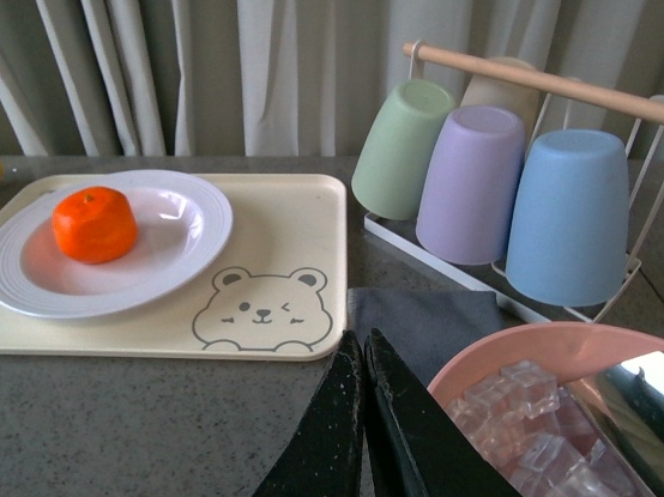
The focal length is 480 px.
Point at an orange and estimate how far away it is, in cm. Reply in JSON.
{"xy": [92, 222], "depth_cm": 42.1}
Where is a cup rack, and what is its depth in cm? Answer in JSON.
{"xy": [661, 110], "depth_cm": 30.9}
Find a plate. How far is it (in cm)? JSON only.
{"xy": [183, 216], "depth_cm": 50.0}
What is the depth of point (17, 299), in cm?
37.1
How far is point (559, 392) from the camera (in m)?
0.255
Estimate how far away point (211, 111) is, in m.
0.611
